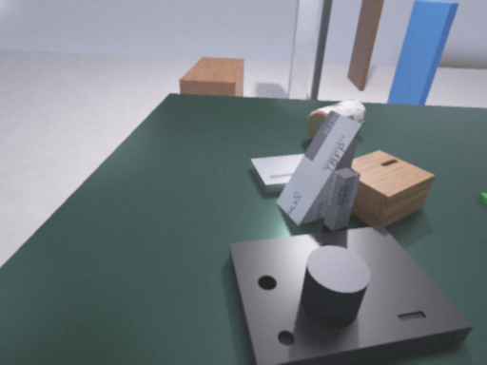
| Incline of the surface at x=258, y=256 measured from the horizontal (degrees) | 0° |
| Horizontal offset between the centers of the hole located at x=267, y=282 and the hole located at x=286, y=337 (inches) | 2.2 inches |
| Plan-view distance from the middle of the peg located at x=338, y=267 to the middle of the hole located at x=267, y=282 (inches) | 2.3 inches |
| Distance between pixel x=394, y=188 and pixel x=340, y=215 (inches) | 3.3 inches |
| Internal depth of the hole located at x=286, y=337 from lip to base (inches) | 0.3 inches |
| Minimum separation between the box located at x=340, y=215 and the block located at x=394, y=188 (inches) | 1.6 inches |
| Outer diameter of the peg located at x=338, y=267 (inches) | 2.0 inches |
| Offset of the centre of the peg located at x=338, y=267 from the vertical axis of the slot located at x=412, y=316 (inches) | 2.8 inches |
